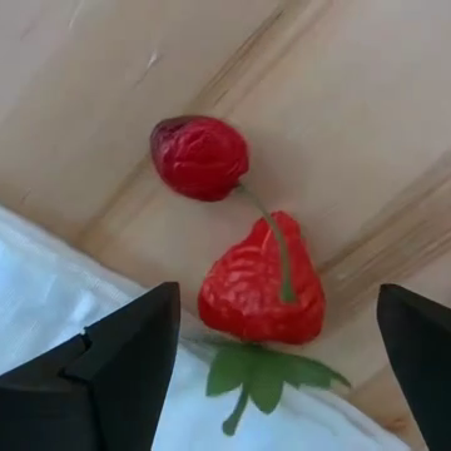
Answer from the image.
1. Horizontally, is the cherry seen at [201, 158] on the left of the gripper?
yes
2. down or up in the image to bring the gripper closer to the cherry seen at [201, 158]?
up
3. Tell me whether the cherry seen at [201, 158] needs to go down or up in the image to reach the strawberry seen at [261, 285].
down
